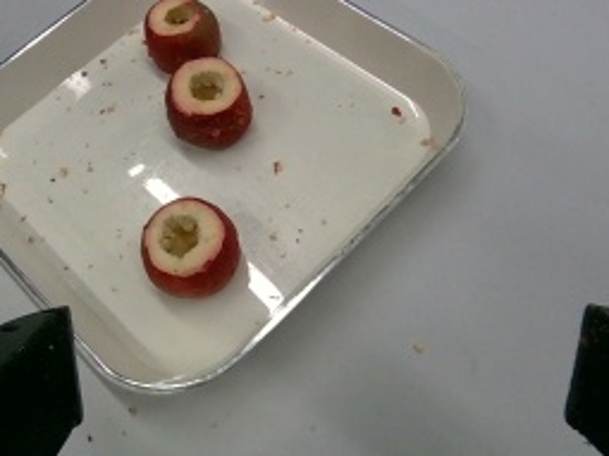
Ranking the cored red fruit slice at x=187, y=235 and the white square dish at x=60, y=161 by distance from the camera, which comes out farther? I think the white square dish.
